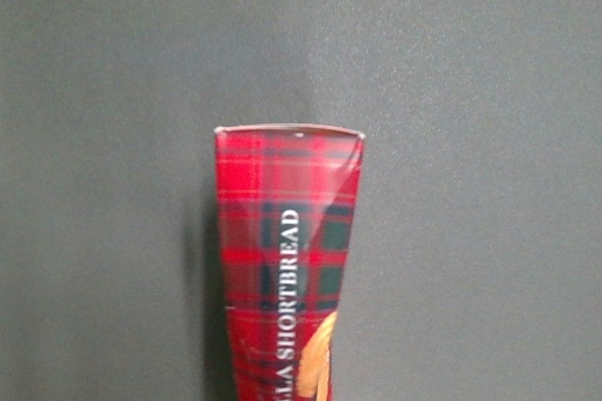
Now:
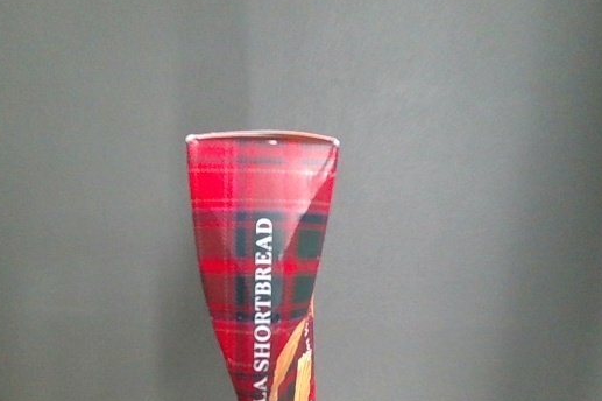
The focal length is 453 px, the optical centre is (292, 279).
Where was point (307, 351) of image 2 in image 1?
moved
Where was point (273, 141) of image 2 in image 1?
moved
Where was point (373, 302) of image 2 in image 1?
[508, 335]
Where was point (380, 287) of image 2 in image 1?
[522, 309]
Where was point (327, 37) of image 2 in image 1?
out of view
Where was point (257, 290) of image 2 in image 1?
moved
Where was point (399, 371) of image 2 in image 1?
out of view
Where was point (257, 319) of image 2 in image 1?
moved
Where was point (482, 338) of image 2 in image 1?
out of view
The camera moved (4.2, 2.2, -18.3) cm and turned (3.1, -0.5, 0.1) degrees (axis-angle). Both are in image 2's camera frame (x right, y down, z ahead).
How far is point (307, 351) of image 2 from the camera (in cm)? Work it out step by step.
Match in image 1: it moved, so can't triangulate
Depth by eye ≈ 17.8 cm
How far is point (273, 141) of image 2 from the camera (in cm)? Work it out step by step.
Match in image 1: it moved, so can't triangulate
Depth by eye ≈ 11.2 cm
